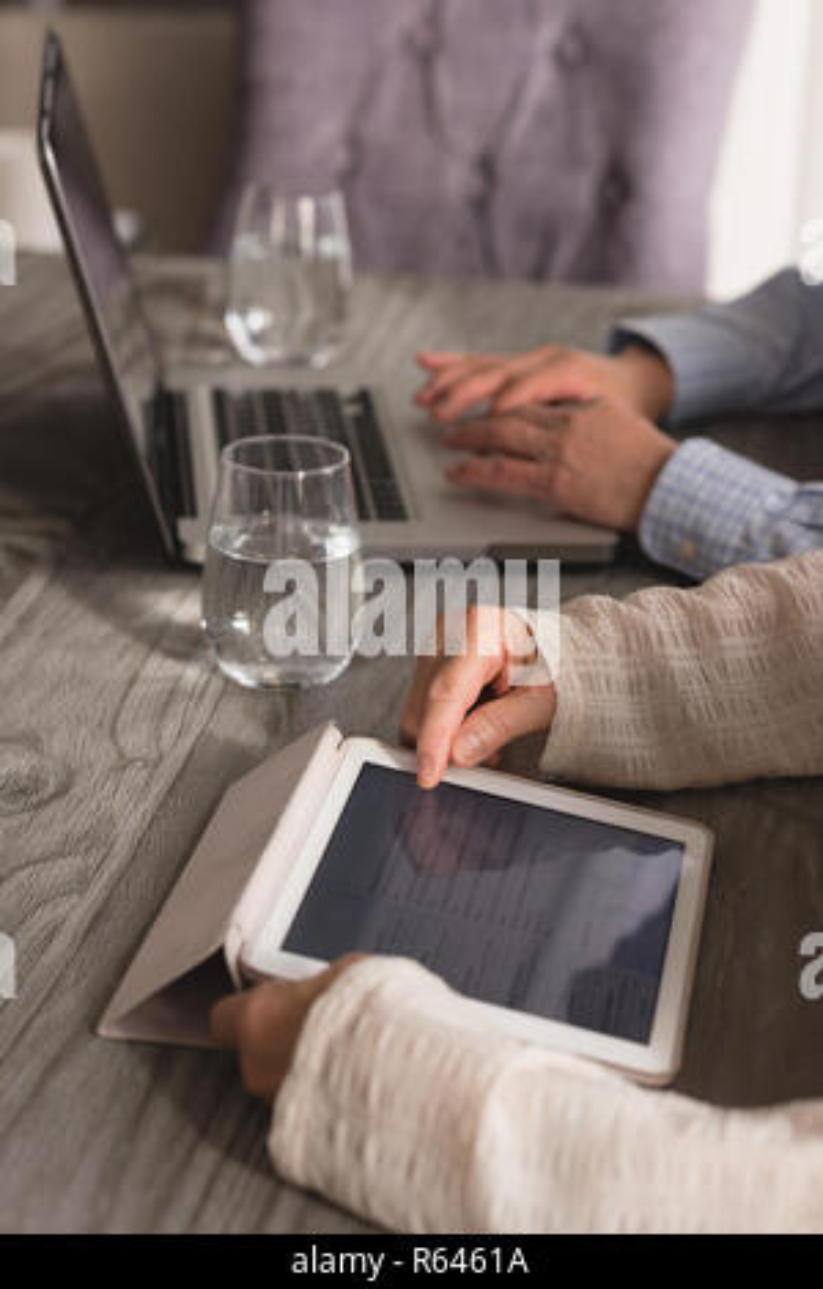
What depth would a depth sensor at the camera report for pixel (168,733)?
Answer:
115.6 cm
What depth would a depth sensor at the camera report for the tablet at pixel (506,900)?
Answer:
102.2 cm
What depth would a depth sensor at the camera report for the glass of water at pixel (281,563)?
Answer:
116.6 cm
